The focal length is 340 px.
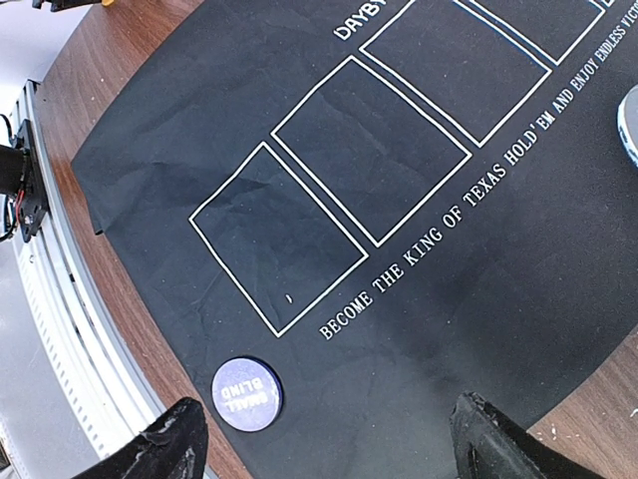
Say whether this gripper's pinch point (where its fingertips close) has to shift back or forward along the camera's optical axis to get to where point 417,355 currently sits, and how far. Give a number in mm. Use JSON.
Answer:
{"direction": "forward", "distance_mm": 70}

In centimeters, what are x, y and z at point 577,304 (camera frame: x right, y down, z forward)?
(12.9, 3.5, 13.6)

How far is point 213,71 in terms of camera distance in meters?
0.221

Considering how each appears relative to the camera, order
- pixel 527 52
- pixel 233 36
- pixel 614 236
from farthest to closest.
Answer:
pixel 233 36
pixel 527 52
pixel 614 236

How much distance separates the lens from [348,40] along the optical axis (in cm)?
19.1

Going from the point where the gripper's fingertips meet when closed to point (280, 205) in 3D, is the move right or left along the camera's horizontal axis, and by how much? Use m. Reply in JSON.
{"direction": "left", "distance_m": 0.027}

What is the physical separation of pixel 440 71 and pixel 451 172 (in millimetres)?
62

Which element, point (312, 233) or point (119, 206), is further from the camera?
point (119, 206)

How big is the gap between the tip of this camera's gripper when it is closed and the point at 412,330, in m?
0.085

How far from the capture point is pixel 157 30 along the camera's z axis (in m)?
0.260

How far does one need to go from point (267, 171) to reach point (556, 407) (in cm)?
21.8

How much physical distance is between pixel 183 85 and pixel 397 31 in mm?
160

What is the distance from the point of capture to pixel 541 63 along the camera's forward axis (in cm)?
15.1

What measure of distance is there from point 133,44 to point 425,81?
0.958 ft

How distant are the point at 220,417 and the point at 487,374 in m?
0.164

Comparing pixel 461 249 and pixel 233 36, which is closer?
pixel 461 249

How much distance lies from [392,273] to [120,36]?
1.222 ft

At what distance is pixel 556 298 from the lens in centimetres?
14.1

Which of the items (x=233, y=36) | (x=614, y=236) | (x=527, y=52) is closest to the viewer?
(x=614, y=236)

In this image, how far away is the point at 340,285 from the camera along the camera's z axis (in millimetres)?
180

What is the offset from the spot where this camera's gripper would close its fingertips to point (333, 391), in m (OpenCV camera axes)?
(0.004, 0.032, 0.083)

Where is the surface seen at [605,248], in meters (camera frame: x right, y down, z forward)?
(0.147, 0.007, 0.134)

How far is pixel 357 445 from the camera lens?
16.6 cm

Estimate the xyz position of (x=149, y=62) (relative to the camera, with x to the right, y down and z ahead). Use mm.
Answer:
(-151, -150, 239)

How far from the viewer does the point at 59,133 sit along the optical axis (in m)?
0.308

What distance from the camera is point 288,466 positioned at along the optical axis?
176mm

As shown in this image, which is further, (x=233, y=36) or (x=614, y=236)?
(x=233, y=36)
